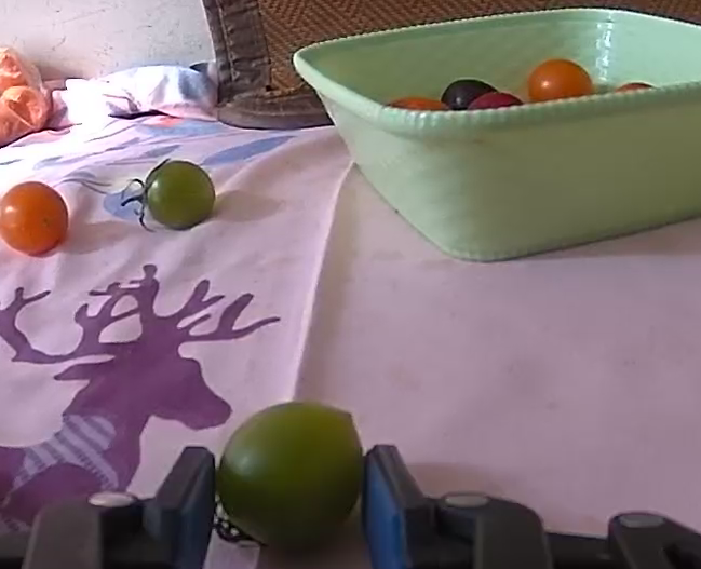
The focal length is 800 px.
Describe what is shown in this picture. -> A gripper holds a round green fruit over a pinkish cloth with a purple deer print, with two more small fruits lying on the cloth and a pale green container of similar fruits behind.
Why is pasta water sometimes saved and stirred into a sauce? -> Its starch helps thicken and bind the sauce.
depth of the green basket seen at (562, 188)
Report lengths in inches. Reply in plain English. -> The camera is separated from the green basket seen at (562, 188) by 9.3 in.
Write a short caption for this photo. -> A gripper picks up a small green fruit from a printed tablecloth.
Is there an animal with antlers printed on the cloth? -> Yes, there is.
